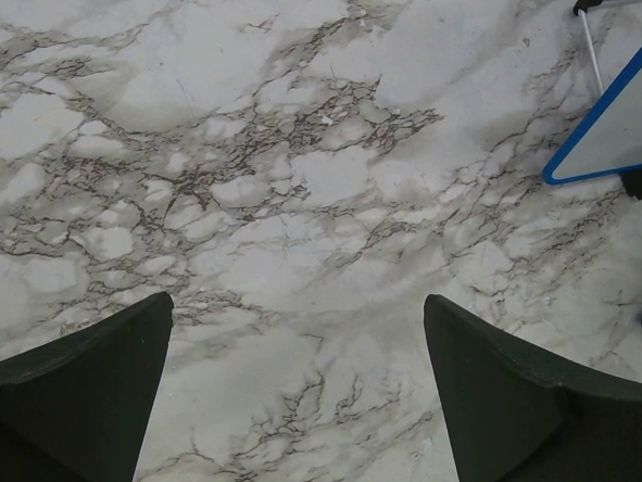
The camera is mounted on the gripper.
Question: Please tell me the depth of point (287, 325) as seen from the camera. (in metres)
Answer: Somewhere near 0.293 metres.

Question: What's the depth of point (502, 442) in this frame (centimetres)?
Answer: Looks like 8.8 centimetres.

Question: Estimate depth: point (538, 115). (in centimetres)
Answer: I'd estimate 34.6 centimetres.

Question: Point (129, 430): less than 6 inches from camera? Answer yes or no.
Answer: yes

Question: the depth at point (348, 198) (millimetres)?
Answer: Depth: 312 millimetres.

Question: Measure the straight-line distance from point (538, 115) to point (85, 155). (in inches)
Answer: My estimate is 13.6 inches.

